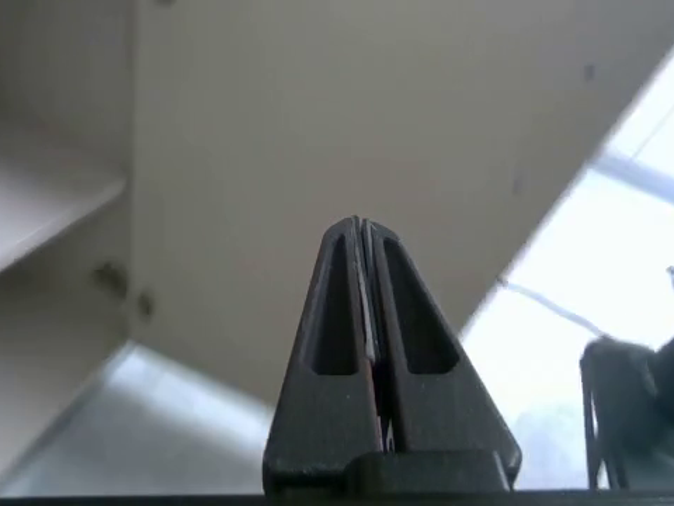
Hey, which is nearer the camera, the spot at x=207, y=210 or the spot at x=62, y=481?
the spot at x=207, y=210
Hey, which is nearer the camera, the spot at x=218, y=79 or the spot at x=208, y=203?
the spot at x=218, y=79
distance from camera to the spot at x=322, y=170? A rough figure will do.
approximately 0.44m
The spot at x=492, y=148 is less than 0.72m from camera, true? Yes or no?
yes
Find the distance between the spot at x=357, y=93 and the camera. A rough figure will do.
approximately 0.39m
